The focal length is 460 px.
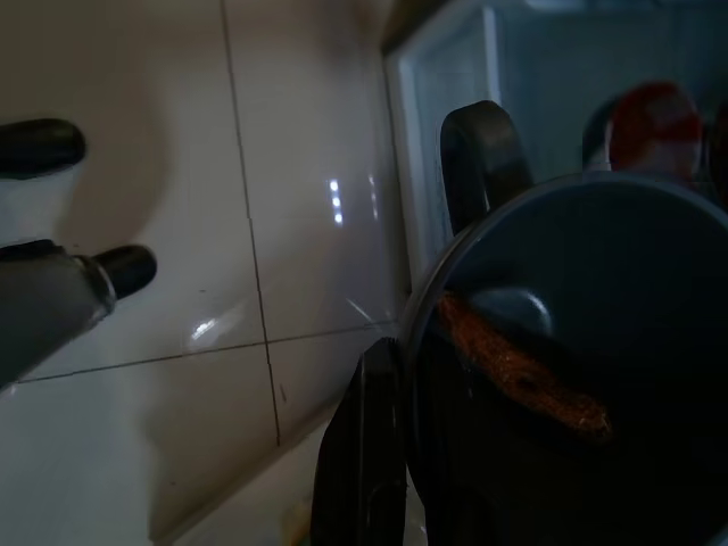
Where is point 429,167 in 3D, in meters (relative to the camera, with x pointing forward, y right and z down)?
(0.654, 0.091, -0.139)

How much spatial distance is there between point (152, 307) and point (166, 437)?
0.193 metres

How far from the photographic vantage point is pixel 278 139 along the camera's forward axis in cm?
69.0

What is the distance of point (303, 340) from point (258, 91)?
0.382 metres

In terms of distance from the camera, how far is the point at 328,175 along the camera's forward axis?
2.335 feet

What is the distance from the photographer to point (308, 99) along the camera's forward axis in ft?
2.276

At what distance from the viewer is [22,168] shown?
56.4 cm

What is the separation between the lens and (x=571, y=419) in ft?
0.412

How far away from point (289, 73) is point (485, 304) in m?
0.633

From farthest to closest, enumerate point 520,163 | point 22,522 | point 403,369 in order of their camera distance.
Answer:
point 22,522 → point 520,163 → point 403,369

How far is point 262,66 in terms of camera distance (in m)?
0.675

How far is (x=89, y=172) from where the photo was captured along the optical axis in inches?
24.99

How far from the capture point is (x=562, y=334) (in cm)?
14.8

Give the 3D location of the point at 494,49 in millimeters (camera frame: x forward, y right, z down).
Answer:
(495, 139, -233)

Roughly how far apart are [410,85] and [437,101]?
0.144ft

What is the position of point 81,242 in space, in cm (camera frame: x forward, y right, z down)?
(63.6, -39.4, -3.2)

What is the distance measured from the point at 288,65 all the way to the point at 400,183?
242mm

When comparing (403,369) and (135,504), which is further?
(135,504)

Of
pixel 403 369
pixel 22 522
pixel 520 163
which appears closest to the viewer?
pixel 403 369

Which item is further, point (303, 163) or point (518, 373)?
point (303, 163)

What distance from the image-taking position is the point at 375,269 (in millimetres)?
742

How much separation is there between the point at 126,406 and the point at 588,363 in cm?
68.2

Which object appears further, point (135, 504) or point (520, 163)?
point (135, 504)
